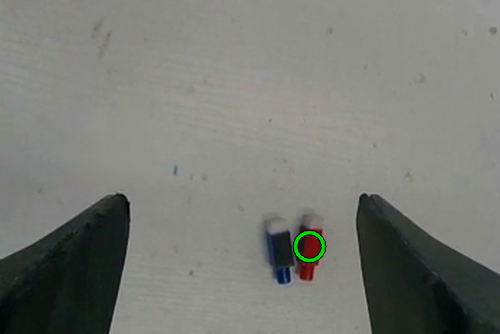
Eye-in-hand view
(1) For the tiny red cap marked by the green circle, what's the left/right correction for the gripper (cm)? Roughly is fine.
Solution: 3cm right
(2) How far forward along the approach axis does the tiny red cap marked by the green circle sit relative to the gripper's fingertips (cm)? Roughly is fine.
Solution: 9cm
